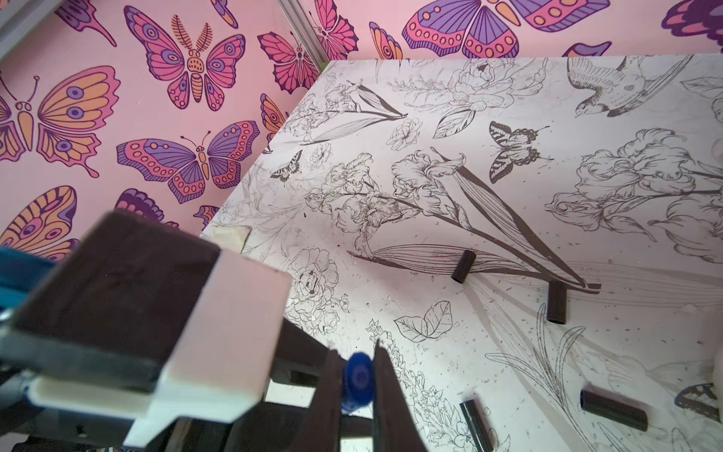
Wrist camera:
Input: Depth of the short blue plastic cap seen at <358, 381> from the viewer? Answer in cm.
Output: 8.1 centimetres.
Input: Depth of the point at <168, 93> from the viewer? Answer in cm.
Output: 53.6 centimetres.
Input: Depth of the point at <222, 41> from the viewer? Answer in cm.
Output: 56.7 centimetres.
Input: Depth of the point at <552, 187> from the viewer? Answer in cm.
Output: 28.2 centimetres.
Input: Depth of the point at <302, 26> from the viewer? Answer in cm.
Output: 64.8 centimetres.
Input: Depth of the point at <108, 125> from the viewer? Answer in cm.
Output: 49.2 centimetres.
